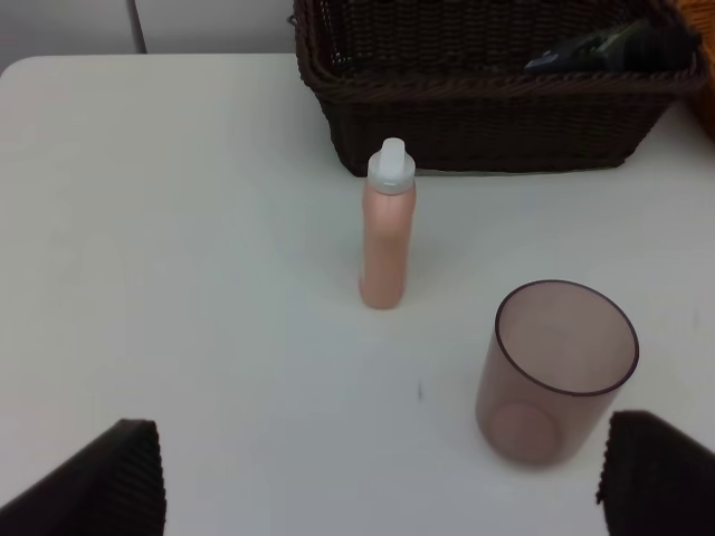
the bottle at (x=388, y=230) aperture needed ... 1.1 inches
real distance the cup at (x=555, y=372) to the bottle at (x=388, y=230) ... 5.1 inches
